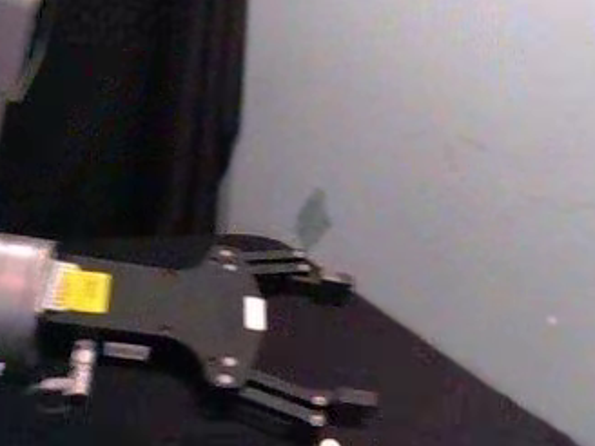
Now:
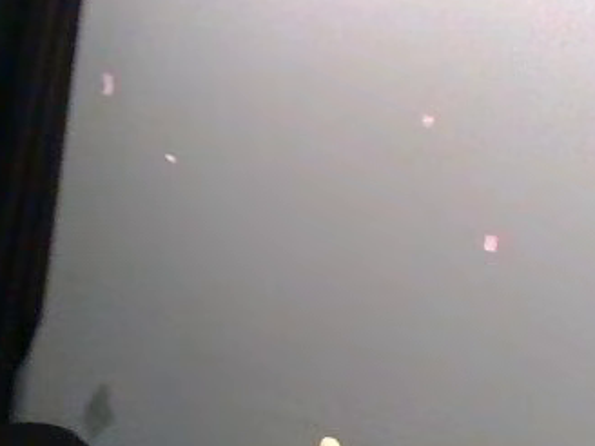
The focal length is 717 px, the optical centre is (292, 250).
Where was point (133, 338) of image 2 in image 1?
[350, 132]
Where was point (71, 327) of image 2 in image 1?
[275, 131]
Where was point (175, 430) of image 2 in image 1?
[407, 230]
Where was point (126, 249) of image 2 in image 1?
[335, 31]
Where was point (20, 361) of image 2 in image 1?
[222, 176]
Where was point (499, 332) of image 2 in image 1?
out of view
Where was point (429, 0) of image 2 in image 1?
out of view
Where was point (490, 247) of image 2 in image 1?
out of view
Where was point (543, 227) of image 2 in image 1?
out of view
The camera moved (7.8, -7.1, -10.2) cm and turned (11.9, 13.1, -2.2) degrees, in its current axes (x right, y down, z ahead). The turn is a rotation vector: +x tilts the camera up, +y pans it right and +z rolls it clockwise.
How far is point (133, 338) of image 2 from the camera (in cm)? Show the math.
Match in image 1: (350, 132)
Lens distortion: small
With the camera's turn undone = (350, 132) rotated by (-11.9, -13.1, 2.2) degrees = (187, 281)
Shift in y = 281 - 338 = -57 px
Pixels from centre = 281 - 250 = 31 px
Depth = (focal length * move down - pixels from centre * move ahead) / shift = (717 * (-7.1) - 31 * (-10.2)) / (-57) = (-5090.7 - (-316.2)) / (-57) = -4774.5 / (-57) = 83.8 cm
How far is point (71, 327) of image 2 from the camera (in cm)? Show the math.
Match in image 1: (275, 131)
Lens distortion: small
With the camera's turn undone = (275, 131) rotated by (-11.9, -13.1, 2.2) degrees = (110, 276)
Shift in y = 276 - 327 = -51 px
Pixels from centre = 276 - 250 = 26 px
Depth = (focal length * move down - pixels from centre * move ahead) / shift = (717 * (-7.1) - 26 * (-10.2)) / (-51) = (-5090.7 - (-265.2)) / (-51) = -4825.5 / (-51) = 94.6 cm
